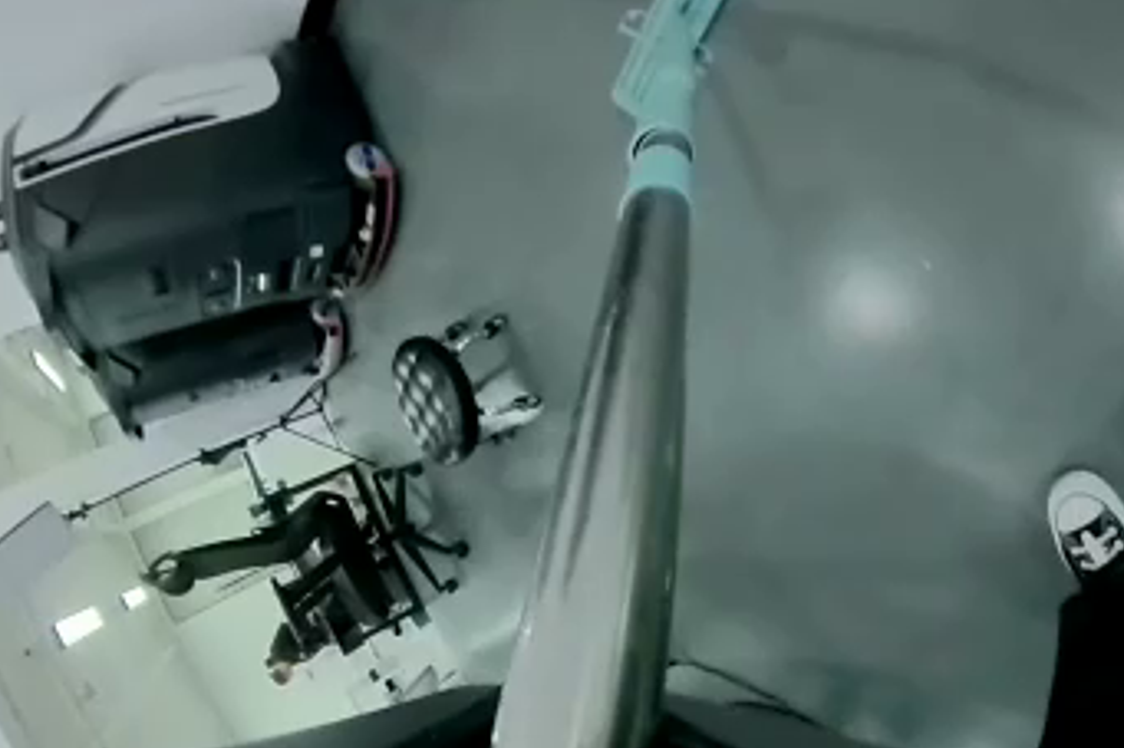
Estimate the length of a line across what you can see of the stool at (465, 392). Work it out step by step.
Physical size ≈ 25.9 cm
Edge pixels: (441, 336), (485, 439)
Size in the image = √((485 − 441)² + (439 − 336)²) = 112 px
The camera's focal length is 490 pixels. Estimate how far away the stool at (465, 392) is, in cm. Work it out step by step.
Depth = focal length × physical size ÷ size in the image = 490 × 25.9 ÷ 112 = 113.3 cm
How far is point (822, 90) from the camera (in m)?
0.531
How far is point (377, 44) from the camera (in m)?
1.143
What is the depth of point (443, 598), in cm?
242.0
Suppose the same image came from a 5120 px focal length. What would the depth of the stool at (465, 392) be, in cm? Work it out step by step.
Depth = focal length × physical size ÷ size in the image = 5120 × 25.9 ÷ 112 = 1184.0 cm
